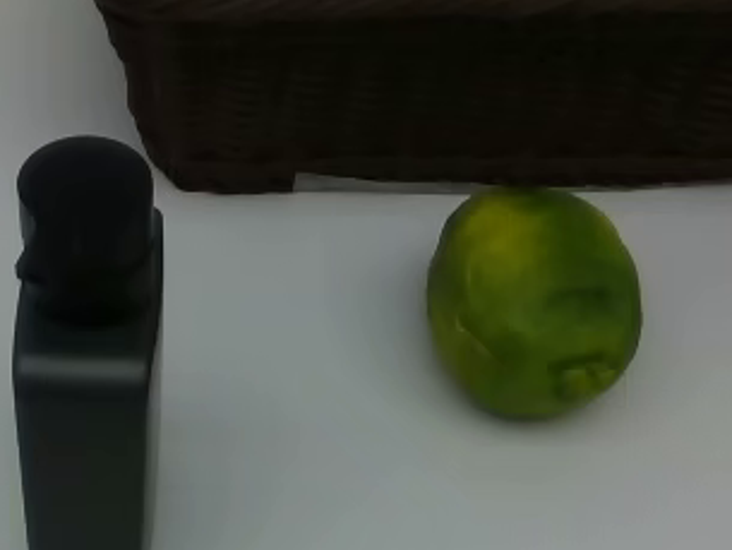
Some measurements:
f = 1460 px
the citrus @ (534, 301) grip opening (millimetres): 65
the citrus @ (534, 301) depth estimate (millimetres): 445
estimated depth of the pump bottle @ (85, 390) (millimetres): 348
